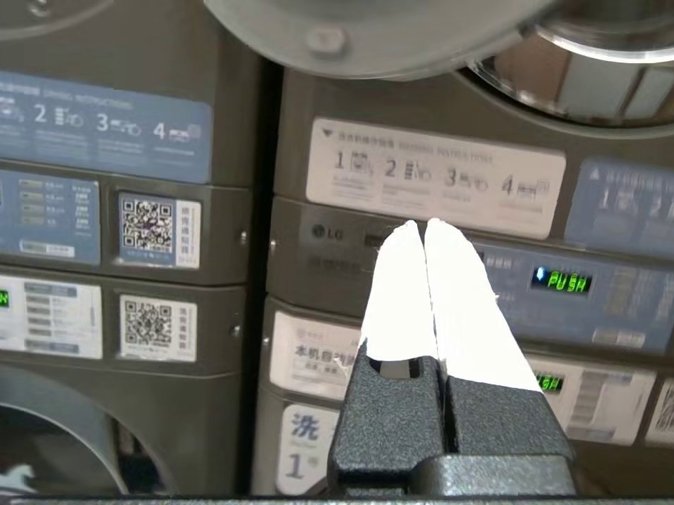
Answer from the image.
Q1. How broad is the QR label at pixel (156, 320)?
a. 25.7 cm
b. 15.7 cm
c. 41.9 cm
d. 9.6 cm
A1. d

